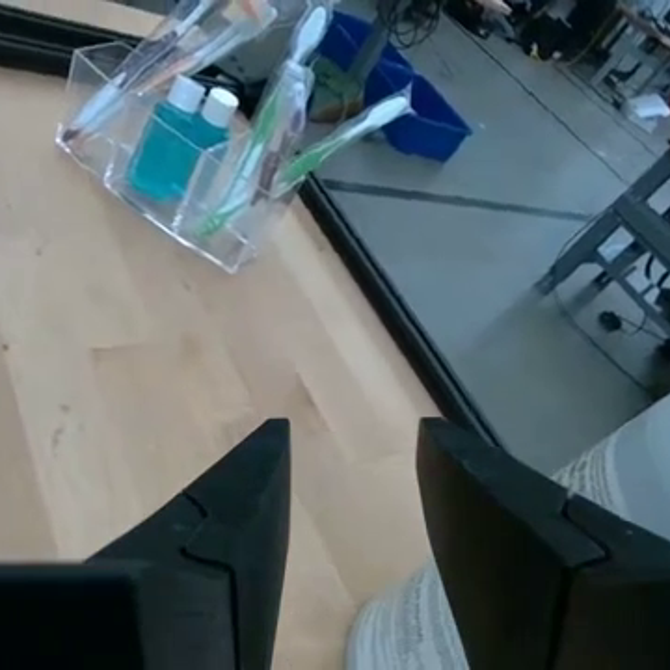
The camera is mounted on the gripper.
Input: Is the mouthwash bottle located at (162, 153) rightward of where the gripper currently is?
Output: No
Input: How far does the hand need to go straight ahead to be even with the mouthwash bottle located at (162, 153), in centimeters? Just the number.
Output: 37.3
